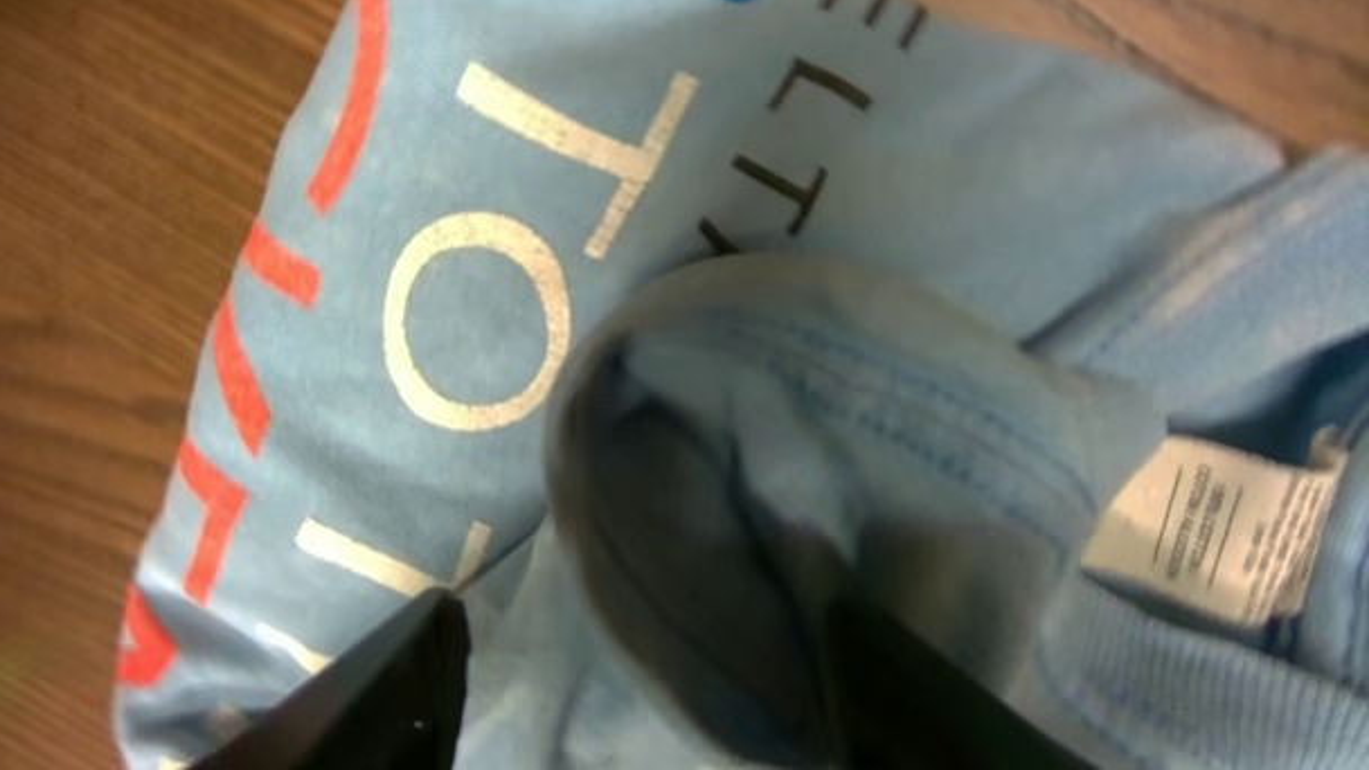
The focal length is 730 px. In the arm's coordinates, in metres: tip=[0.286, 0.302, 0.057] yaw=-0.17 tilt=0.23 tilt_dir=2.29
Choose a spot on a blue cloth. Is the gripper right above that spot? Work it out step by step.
Blue cloth: pixel (1025, 278)
Where the gripper would land: (652, 590)
Offset right in the image ~ 0.051 m
Offset up in the image ~ 0.042 m
Image right, in the arm's axes = (cos(yaw), sin(yaw)) = (cos(-0.17), sin(-0.17)) = (0.986, -0.169)
Image up, in the arm's axes = (-sin(yaw), cos(yaw)) = (0.169, 0.986)
Move = offset right * image right + offset up * image up = 0.051 * (0.986, -0.169) + 0.042 * (0.169, 0.986) = (0.057, 0.033) m
Goal = tip + move = (0.286, 0.302) + (0.057, 0.033) = (0.343, 0.335) m
Length of the move = sqrt(0.057**2 + 0.033**2) = 0.066 m
Lined up (within 0.02 m)? 0.066 >= 0.02, so no
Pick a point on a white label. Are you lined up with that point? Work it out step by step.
White label: pixel (1212, 523)
Where the gripper would land: (652, 590)
Offset right in the image ~ 0.081 m
Offset up in the image ~ 0.007 m
Image right, in the arm's axes = (cos(yaw), sin(yaw)) = (cos(-0.17), sin(-0.17)) = (0.986, -0.169)
Image up, in the arm's axes = (-sin(yaw), cos(yaw)) = (0.169, 0.986)
Move = offset right * image right + offset up * image up = 0.081 * (0.986, -0.169) + 0.007 * (0.169, 0.986) = (0.081, -0.007) m
Goal = tip + move = (0.286, 0.302) + (0.081, -0.007) = (0.367, 0.295) m
Length of the move = sqrt(0.081**2 + (-0.007)**2) = 0.081 m
Lined up (within 0.02 m)? 0.081 >= 0.02, so no
